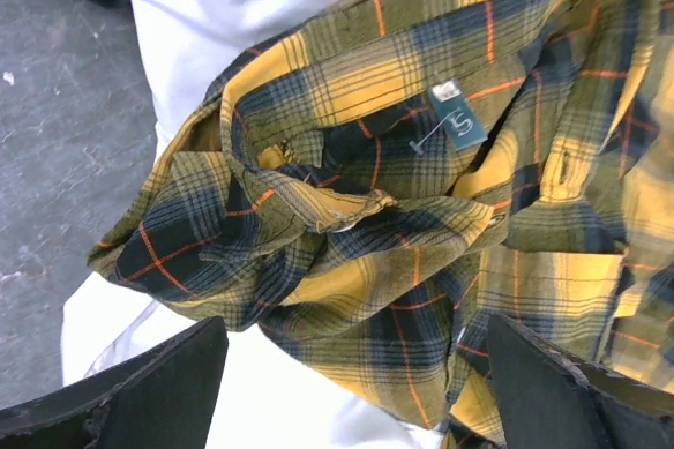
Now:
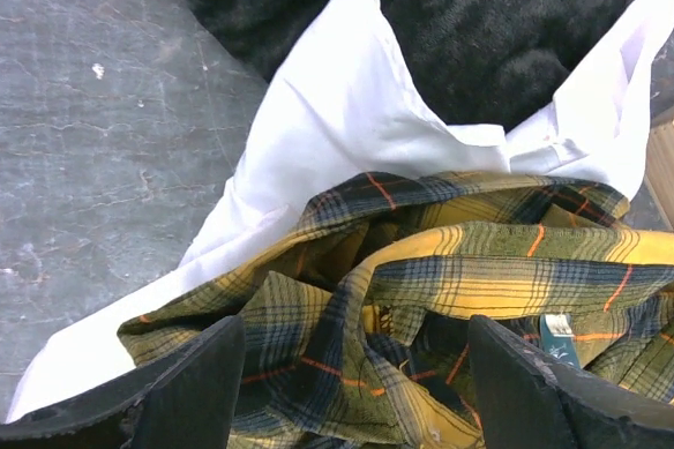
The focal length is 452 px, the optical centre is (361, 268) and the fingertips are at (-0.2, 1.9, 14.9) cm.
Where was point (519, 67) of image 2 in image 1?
out of view
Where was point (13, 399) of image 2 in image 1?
[61, 367]
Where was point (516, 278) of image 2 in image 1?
[378, 61]
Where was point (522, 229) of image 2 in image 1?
[357, 8]
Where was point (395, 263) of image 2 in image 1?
[257, 91]
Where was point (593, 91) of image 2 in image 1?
out of view
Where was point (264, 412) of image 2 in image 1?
[205, 263]
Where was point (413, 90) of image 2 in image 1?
out of view
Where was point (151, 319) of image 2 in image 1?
[108, 241]
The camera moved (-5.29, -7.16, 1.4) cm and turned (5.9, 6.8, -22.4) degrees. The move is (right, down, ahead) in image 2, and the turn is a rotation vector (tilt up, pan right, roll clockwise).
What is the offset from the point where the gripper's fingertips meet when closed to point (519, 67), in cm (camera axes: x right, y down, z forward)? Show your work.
In image 1: out of view, so can't triangulate
Depth by eye: about 25.0 cm
Right of the camera: about 8.9 cm
Down from the camera: about -11.2 cm
Offset = (right, down, depth) - fingertips = (8.9, -11.2, 25.0) - (-0.2, 1.9, 14.9) = (9.1, -13.1, 10.1) cm
Between the fingers? no
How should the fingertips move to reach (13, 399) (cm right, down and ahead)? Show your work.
In image 1: (61, 367)
Lens distortion: small
With the camera's turn undone = (61, 367) rotated by (-5.9, -6.8, 22.4) degrees = (-55, 279)
Disparity in y = 279 - 399 = -120 px
Pixels from centre = 279 - 268 = 11 px
Depth = (focal length * move down - pixels from centre * move ahead) / disparity = (452 * (-7.16) - 11 * 1.4) / (-120) = (-3236.32 - 15.4) / (-120) = -3251.72 / (-120) = 27.1 cm
Right of the camera: about -21.2 cm
Down from the camera: about 8.0 cm
Offset = (right, down, depth) - fingertips = (-21.2, 8.0, 27.1) - (-0.2, 1.9, 14.9) = (-21.0, 6.1, 12.2) cm
Between the fingers? no
